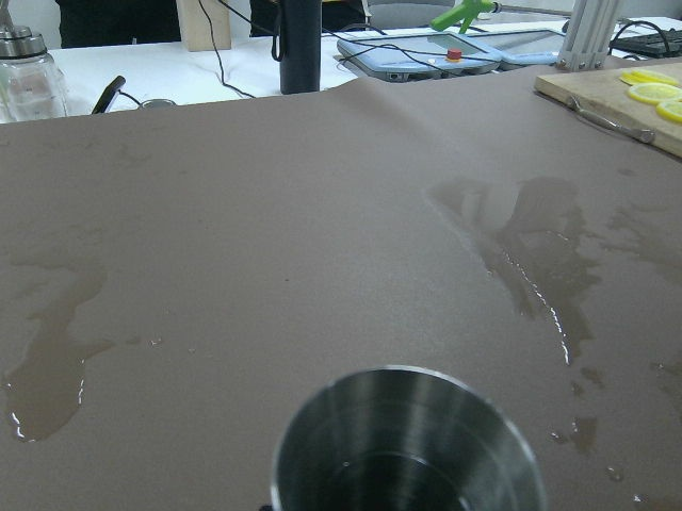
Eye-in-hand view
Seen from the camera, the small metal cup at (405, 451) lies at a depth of 11.2 cm.
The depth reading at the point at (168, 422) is 22.5 cm.
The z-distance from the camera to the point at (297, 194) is 39.5 cm.
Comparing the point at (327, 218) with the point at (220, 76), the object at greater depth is the point at (220, 76).
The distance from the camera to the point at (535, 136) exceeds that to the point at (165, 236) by 17.5 cm.
